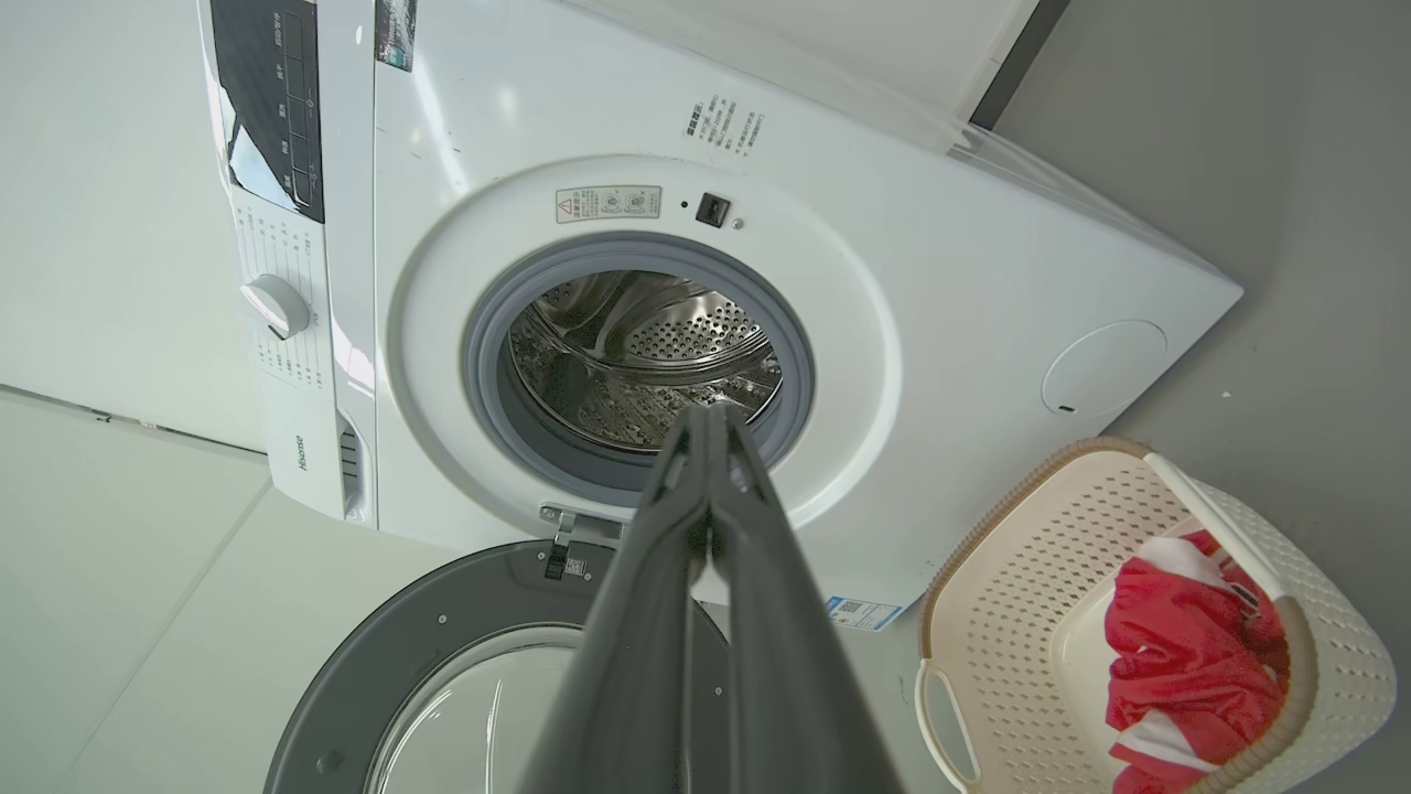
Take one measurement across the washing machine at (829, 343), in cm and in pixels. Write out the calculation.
True size: about 91.1 cm
Edges: (260, 396), (1229, 306)
Size in pixels = sqrt((1229 - 260)^2 + (396 - 306)^2) = 973 px
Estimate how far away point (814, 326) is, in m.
0.495
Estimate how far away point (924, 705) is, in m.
0.508
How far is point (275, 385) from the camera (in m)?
0.536
